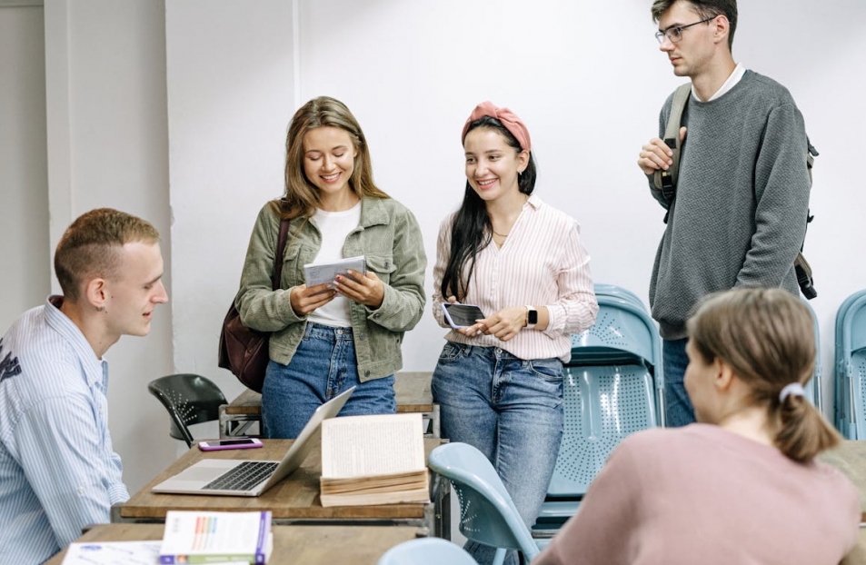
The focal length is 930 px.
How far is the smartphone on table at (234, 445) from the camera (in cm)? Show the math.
Edge pixels: (197, 446), (262, 442)
Actual span ≈ 19.6 cm
Apparent span = √((262 - 197)² + (446 - 442)²) = 65 px
Depth = focal length · actual span / apparent span = 930 · 19.6 / 65 = 280.4 cm
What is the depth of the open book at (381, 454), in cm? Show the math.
Edge pixels: (321, 460), (426, 460)
Actual span ≈ 25.8 cm
Apparent span = 426 - 321 = 105 px
Depth = focal length · actual span / apparent span = 930 · 25.8 / 105 = 228.5 cm
